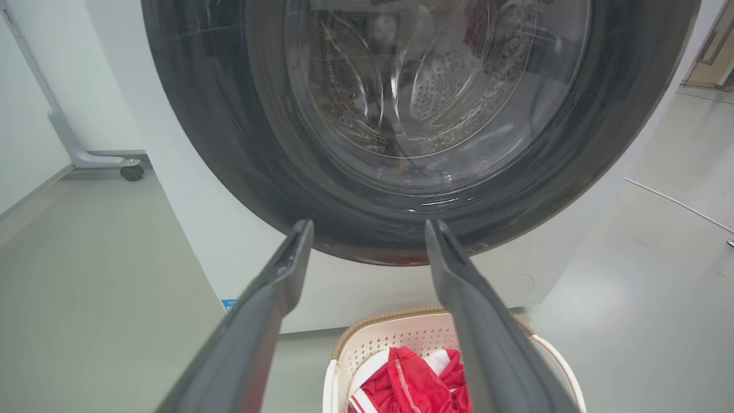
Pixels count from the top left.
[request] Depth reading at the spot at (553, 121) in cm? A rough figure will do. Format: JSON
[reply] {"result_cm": 32}
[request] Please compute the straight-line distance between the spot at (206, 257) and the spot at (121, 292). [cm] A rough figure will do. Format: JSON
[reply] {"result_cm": 43}
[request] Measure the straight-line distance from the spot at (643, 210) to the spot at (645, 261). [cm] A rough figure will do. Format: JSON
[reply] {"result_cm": 33}
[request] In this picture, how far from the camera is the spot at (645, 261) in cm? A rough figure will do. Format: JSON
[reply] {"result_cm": 77}
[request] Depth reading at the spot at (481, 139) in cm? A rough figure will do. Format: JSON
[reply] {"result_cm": 35}
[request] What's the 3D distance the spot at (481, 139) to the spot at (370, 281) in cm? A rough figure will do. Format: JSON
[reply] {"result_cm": 25}
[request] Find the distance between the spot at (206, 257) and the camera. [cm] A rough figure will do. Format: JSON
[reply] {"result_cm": 37}
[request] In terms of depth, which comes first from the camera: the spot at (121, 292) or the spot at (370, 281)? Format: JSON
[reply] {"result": "spot at (370, 281)"}
